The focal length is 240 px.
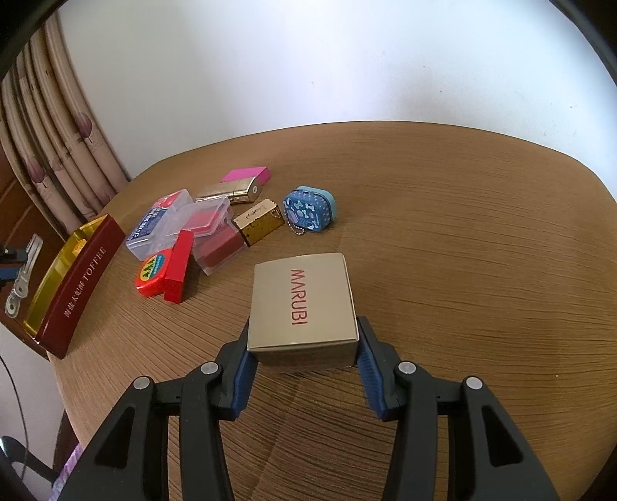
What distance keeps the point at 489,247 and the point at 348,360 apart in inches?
5.56

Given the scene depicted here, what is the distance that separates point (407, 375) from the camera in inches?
2.77

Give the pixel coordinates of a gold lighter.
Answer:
(231, 191)

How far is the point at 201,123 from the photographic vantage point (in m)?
0.49

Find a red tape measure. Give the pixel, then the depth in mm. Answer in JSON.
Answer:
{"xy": [154, 272], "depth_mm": 189}

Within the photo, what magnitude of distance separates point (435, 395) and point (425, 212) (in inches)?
6.46

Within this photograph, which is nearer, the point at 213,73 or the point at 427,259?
the point at 427,259

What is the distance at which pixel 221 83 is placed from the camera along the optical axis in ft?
1.28

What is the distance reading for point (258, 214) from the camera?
0.20 meters

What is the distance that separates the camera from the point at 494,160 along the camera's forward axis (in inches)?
8.63

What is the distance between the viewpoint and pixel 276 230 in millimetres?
215

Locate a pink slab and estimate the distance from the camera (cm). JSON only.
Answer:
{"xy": [247, 172], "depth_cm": 28.7}

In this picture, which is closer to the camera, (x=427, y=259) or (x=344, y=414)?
(x=344, y=414)

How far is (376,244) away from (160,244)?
217 millimetres

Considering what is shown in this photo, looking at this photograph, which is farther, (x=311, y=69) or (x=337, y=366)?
(x=311, y=69)

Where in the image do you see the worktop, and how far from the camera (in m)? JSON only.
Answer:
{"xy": [463, 231], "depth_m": 0.163}

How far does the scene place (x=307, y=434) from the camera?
3.92 inches

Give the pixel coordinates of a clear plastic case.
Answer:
(162,224)

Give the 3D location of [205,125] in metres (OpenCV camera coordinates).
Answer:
(-0.260, -0.339, 0.496)

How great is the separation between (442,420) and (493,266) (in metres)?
0.11

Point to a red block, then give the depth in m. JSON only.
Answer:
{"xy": [177, 266], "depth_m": 0.179}

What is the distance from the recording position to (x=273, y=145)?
392mm

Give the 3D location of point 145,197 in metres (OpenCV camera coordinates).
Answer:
(-0.375, -0.143, 0.442)
